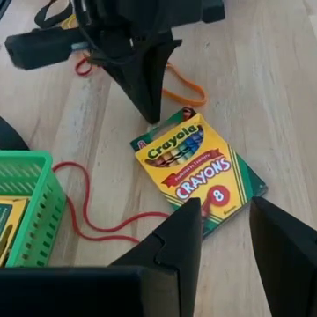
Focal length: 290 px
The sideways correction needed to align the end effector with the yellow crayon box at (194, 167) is 0.013 m left.
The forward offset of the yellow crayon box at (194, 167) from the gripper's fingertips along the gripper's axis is 0.124 m.
